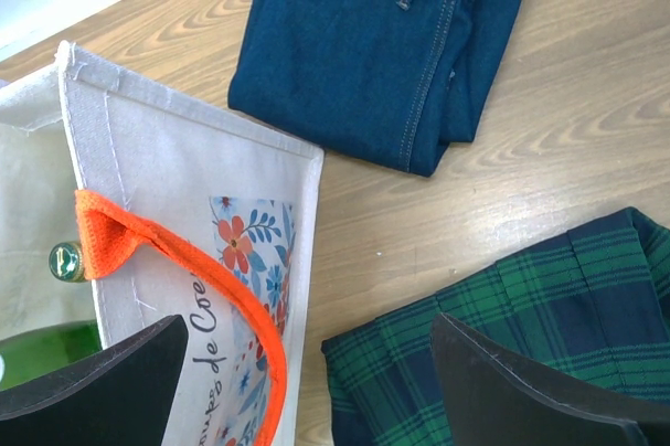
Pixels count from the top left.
measured fingertip distance to the green cap = 21 centimetres
the plaid cloth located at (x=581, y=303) side relative to gripper (left/right) = right
end effector lateral offset to the stiff cream canvas bag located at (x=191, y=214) = left 7 centimetres
L/R offset from the gripper to the green Perrier bottle located at (x=17, y=359) = left 17 centimetres
remaining stroke from the gripper tips to the plaid cloth = 10 centimetres
depth of the stiff cream canvas bag = 25 centimetres
fingers to the green Perrier bottle located at (x=17, y=359) forward along the approach axis = 4 centimetres
